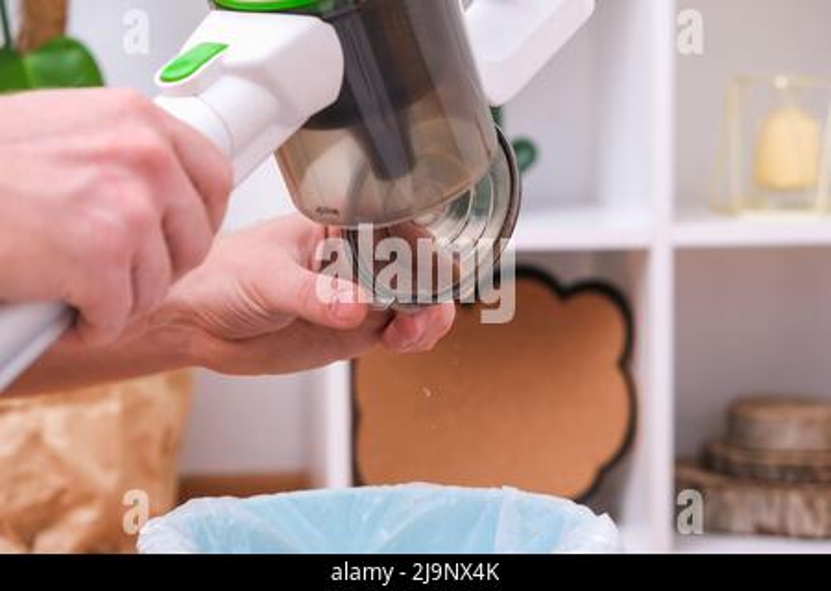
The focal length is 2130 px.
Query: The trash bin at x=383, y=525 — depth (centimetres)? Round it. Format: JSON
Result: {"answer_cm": 119}
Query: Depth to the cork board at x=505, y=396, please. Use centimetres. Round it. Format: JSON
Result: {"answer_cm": 185}
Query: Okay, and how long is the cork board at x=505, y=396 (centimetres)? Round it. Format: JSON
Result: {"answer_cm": 24}
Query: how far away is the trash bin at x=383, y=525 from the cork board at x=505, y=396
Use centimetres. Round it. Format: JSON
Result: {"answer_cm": 67}
